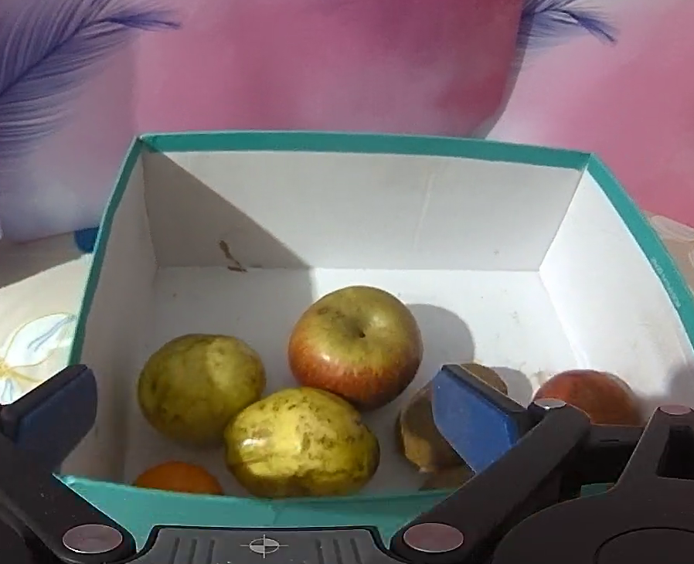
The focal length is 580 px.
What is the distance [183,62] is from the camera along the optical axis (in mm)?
340

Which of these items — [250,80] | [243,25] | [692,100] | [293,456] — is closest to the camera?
[293,456]

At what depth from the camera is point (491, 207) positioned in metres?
0.36

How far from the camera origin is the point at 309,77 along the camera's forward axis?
0.38 m

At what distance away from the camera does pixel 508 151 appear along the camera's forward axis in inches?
13.14

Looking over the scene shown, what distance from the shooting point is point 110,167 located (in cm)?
36.3

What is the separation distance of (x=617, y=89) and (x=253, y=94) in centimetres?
30.7

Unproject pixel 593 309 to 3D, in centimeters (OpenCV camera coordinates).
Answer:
(15.9, 2.0, 34.7)

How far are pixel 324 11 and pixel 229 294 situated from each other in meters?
0.20

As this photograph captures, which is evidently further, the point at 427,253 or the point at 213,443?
the point at 427,253

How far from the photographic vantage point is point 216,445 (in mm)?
275

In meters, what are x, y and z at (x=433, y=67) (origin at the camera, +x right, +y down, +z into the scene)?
(0.069, -0.159, 0.412)

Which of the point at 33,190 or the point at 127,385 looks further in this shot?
the point at 33,190

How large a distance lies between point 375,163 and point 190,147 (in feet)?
0.35

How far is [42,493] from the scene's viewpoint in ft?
0.22

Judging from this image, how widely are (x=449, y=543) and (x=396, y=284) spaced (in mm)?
322

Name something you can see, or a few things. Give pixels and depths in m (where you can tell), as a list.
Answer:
- brownish fruit (418,428): 0.276 m
- small orange fruit (178,479)
- teal cardboard box (682,304): 0.264 m
- yellow-green pear (199,386): 0.255 m
- red-and-green apple (355,345): 0.282 m

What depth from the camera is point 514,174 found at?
1.132 feet
